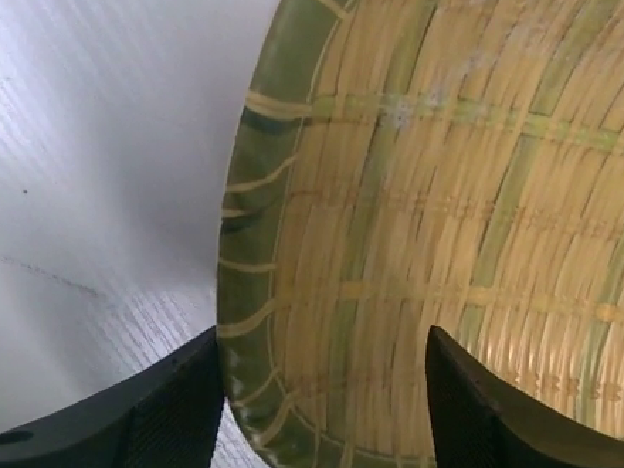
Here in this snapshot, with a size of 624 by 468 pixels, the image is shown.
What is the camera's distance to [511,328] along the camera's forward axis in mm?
159

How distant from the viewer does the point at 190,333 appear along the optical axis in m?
0.167

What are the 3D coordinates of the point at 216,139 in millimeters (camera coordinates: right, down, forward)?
(-24, -24, 147)

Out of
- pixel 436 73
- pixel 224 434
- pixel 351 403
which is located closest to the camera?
pixel 436 73

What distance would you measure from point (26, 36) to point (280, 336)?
0.091 m

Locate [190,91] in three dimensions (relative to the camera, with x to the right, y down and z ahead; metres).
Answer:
(-0.030, -0.035, 0.142)

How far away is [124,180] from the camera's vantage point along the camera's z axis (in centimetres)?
14.7

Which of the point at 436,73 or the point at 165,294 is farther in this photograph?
the point at 165,294

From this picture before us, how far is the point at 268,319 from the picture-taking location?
0.434 ft

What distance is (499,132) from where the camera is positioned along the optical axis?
0.141m

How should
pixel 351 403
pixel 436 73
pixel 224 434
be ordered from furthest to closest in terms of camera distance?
pixel 224 434, pixel 351 403, pixel 436 73

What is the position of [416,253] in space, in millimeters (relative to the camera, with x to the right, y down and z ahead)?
(28, 5, 149)

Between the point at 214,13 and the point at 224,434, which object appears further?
the point at 224,434

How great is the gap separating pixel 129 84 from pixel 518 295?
118mm

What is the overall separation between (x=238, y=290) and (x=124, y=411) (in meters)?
0.040

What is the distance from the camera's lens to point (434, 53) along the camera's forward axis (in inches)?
5.17

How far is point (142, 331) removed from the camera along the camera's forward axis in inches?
6.45

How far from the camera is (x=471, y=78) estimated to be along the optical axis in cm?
13.5

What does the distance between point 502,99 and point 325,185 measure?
4.9 cm

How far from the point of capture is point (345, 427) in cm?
15.4

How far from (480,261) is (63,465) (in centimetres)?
11.9

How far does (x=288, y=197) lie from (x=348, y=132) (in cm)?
2.1
